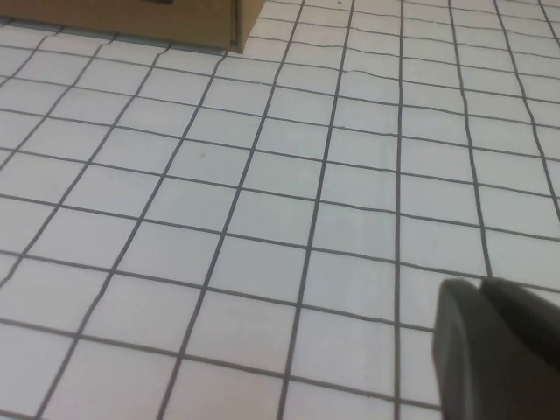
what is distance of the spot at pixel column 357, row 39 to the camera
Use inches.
18.6

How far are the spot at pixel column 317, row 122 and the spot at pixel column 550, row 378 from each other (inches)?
12.6

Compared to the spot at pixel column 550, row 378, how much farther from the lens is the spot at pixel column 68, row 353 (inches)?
6.6

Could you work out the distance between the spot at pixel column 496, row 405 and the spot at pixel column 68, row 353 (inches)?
8.4

